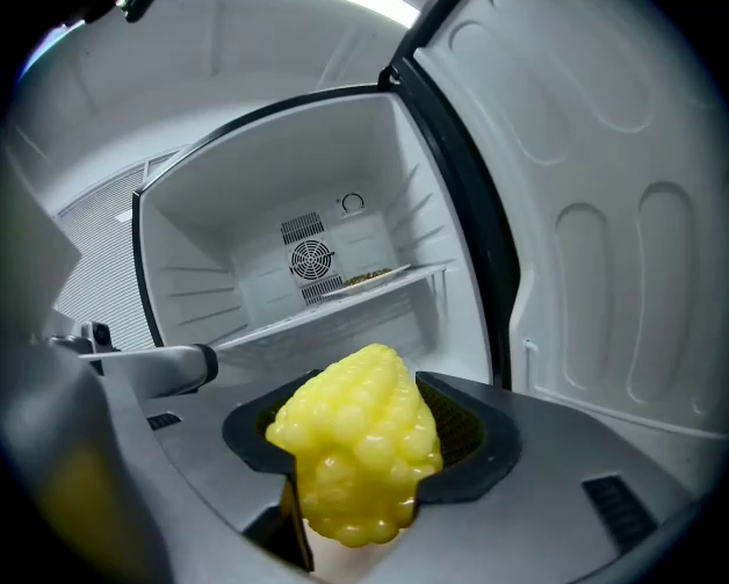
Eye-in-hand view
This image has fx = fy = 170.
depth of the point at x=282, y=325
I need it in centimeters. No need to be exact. 19 cm
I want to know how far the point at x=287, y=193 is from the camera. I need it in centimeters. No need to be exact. 30 cm
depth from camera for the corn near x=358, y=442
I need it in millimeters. 56 mm
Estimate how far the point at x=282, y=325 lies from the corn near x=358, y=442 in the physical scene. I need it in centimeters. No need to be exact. 16 cm
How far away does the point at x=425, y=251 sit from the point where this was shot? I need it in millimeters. 241 mm
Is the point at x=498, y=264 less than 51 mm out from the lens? no
